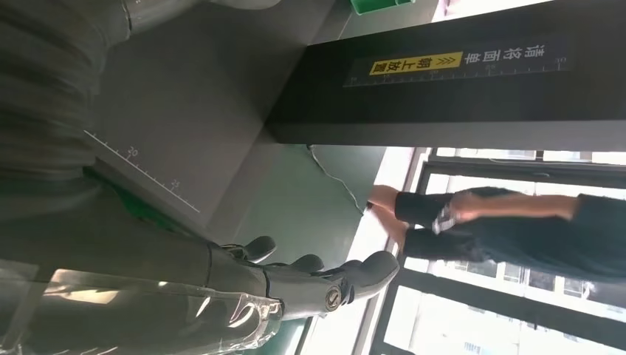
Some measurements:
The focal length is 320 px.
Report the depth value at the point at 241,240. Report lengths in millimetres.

403

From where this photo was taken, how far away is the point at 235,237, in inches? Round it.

15

